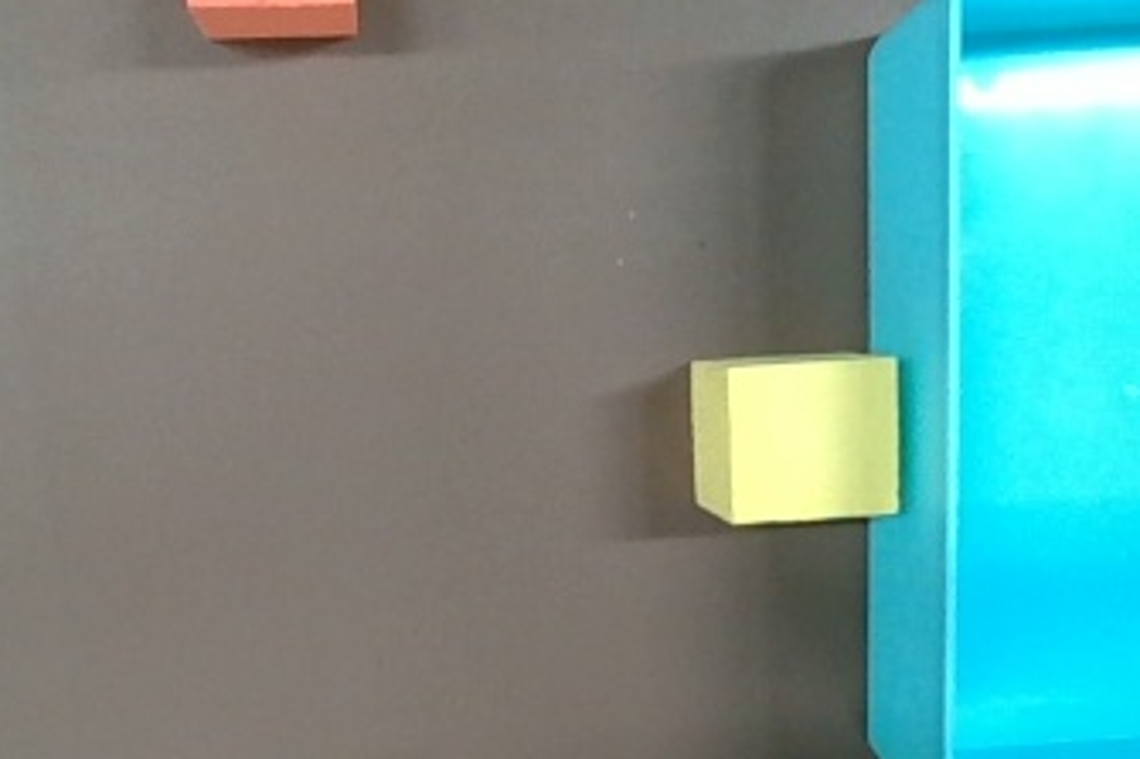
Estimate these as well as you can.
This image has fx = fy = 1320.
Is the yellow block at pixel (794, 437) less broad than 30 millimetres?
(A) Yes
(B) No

B

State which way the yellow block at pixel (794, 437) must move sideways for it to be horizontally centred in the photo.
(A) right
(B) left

B

